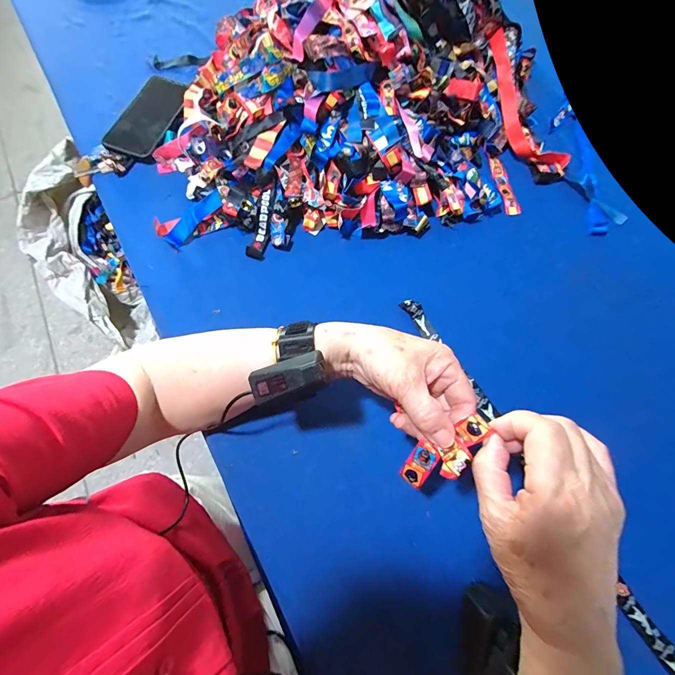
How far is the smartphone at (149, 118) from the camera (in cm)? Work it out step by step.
Edges: (179, 82), (121, 155)
Physical size across the view ≈ 14.5 cm
Size in the image = √((179 - 121)² + (155 - 82)²) = 93 px
Focal length ≈ 340 px
Distance from the camera = focal length · physical size / size in the image = 340 · 14.5 / 93 = 53.0 cm
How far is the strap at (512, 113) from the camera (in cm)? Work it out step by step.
Edges: (489, 38), (561, 176)
Physical size across the view ≈ 24.5 cm
Size in the image = √((561 - 489)² + (176 - 38)²) = 156 px
Distance from the camera = focal length · physical size / size in the image = 340 · 24.5 / 156 = 53.4 cm
